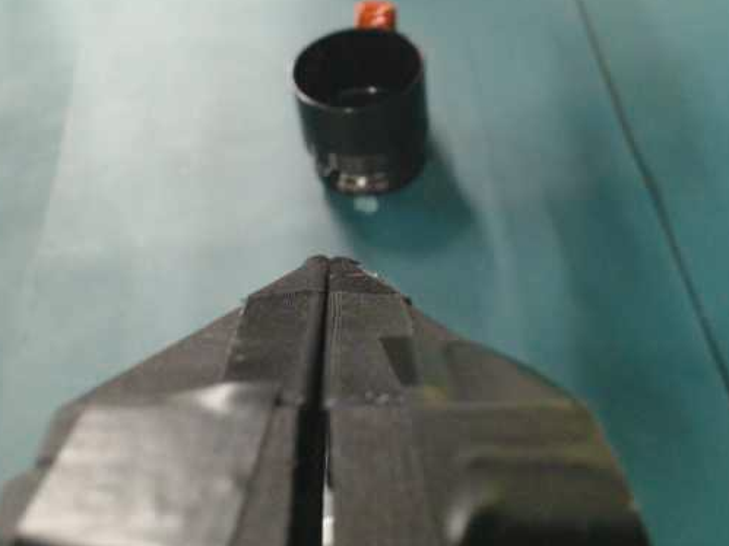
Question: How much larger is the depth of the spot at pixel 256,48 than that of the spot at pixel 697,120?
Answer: The spot at pixel 256,48 is farther by 9.1 cm.

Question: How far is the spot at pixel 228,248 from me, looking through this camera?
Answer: Depth: 49.5 cm.

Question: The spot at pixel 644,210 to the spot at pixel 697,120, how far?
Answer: It's about 8.2 cm.

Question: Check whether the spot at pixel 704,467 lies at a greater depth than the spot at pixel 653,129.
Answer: nope

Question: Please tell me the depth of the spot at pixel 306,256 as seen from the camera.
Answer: Estimated at 48.8 cm.

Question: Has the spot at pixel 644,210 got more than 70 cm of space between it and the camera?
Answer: nope

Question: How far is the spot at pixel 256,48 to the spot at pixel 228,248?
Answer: They're about 18.1 cm apart.

